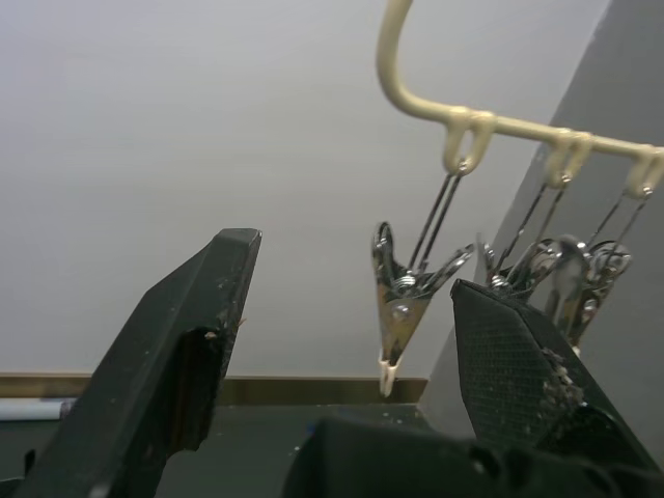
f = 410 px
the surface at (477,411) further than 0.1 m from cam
nope

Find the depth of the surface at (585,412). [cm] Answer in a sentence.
From where the picture was taken, the surface at (585,412) is about 6.2 cm away.

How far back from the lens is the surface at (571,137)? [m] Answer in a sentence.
The surface at (571,137) lies at roughly 0.219 m from the camera.

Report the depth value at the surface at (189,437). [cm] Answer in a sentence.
From where the picture was taken, the surface at (189,437) is about 7.0 cm away.

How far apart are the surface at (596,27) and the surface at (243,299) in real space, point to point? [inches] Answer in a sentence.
The segment joining the surface at (596,27) and the surface at (243,299) has a length of 41.4 in.

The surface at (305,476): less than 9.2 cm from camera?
yep

